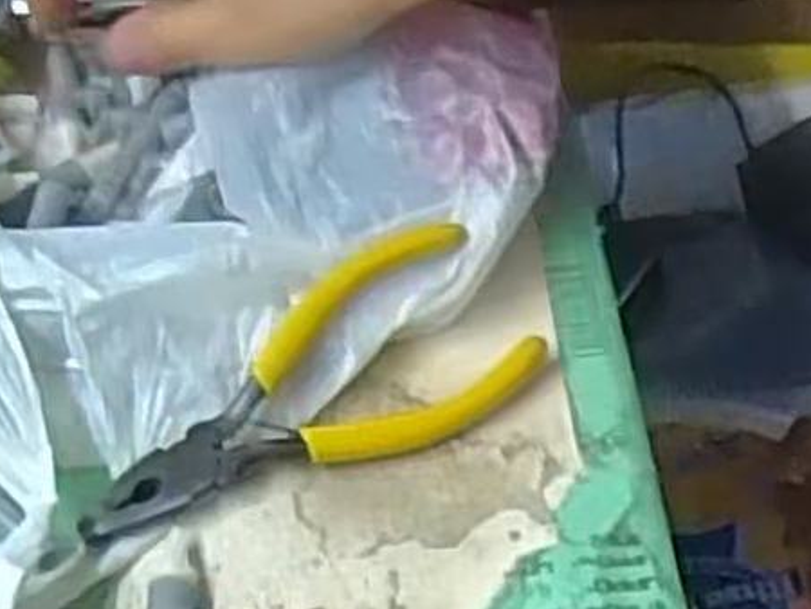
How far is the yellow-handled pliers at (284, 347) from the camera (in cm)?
32.2
